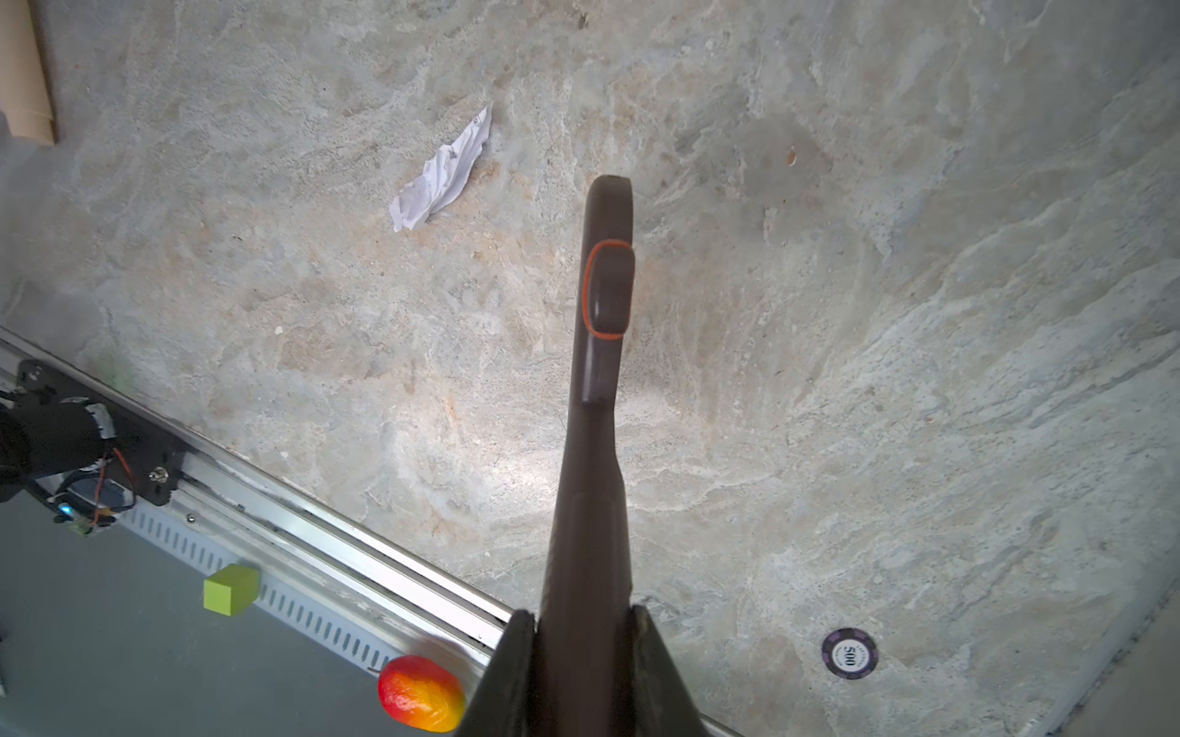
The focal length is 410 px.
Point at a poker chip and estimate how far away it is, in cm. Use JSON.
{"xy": [850, 648], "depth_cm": 32.7}
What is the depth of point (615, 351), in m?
0.135
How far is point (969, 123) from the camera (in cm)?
27.0
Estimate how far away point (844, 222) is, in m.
0.290
